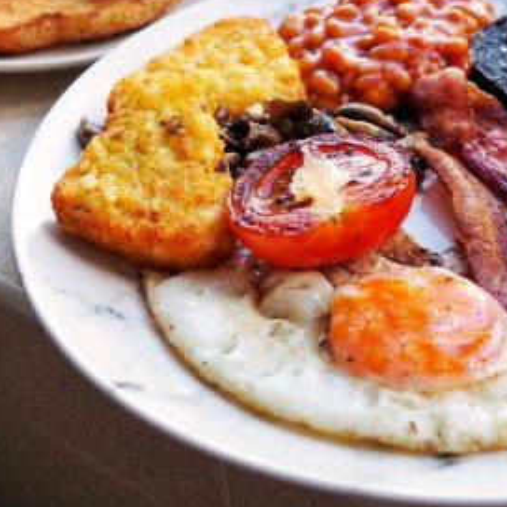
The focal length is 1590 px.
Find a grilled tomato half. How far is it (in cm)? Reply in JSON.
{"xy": [321, 200], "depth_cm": 51.1}
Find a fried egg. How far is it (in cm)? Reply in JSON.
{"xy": [362, 353], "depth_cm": 47.3}
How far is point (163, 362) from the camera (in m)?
0.49
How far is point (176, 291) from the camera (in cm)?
50.9
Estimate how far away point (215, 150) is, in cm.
54.3
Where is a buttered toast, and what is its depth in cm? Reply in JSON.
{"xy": [51, 8], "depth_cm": 65.9}
